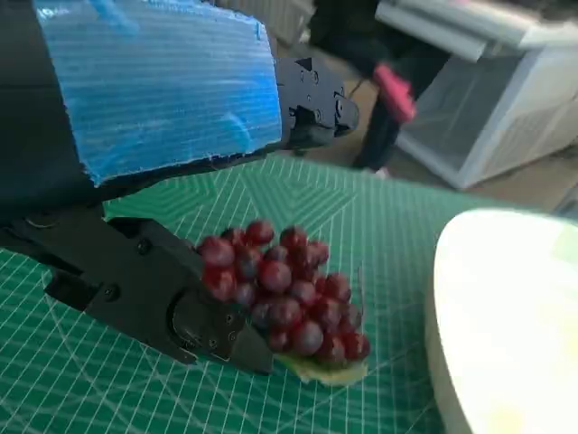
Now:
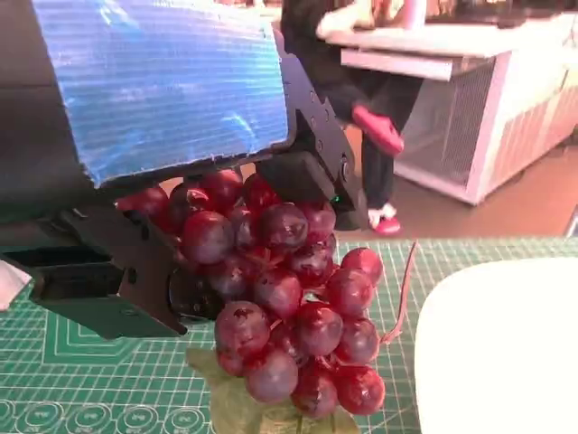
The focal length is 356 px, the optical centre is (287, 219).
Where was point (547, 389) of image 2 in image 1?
[513, 315]
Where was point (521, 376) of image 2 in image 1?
[496, 303]
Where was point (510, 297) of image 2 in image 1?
[505, 243]
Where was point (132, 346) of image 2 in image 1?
[176, 216]
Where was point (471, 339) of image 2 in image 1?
[467, 268]
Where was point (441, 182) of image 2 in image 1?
[436, 161]
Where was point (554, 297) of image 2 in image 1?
[539, 250]
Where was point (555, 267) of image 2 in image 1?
[549, 226]
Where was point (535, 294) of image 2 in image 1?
[525, 245]
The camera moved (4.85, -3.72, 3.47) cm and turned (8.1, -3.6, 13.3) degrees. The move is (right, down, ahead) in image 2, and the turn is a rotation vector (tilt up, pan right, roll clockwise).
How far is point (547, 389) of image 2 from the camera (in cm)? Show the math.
In image 1: (513, 315)
Lens distortion: small
Corrected for the turn = (513, 315) rotated by (-8.1, 3.6, -13.3) degrees = (580, 313)
Disparity in y = 313 - 389 = -76 px
Pixels from centre = 313 - 219 = 94 px
Depth = (focal length × move down - pixels from centre × move ahead) / disparity = (356 × (-3.72) - 94 × 3.47) / (-76) = (-1324.32 - 326.18) / (-76) = -1650.5 / (-76) = 21.7 cm
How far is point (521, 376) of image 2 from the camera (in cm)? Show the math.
In image 1: (496, 303)
Lens distortion: small
Corrected for the turn = (496, 303) rotated by (-8.1, 3.6, -13.3) degrees = (557, 304)
Disparity in y = 304 - 376 = -72 px
Pixels from centre = 304 - 219 = 85 px
Depth = (focal length × move down - pixels from centre × move ahead) / disparity = (356 × (-3.72) - 85 × 3.47) / (-72) = (-1324.32 - 294.95) / (-72) = -1619.27 / (-72) = 22.5 cm
